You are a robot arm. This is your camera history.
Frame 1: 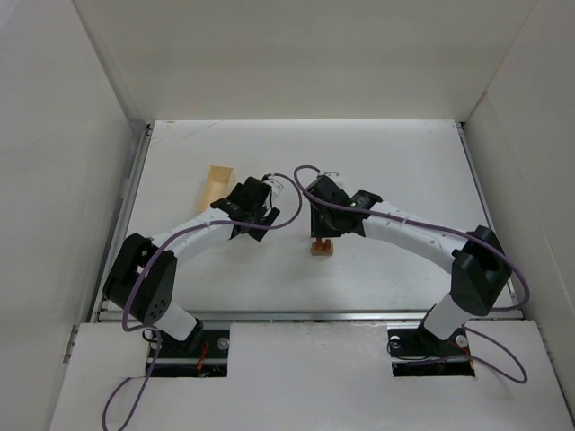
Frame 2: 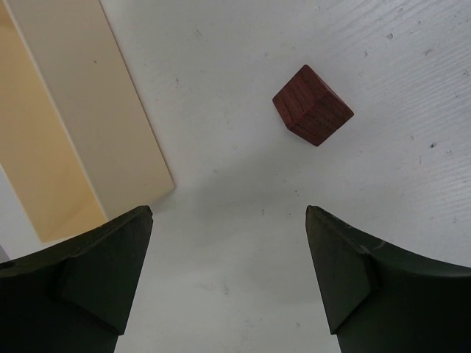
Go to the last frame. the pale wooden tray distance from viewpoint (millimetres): 165
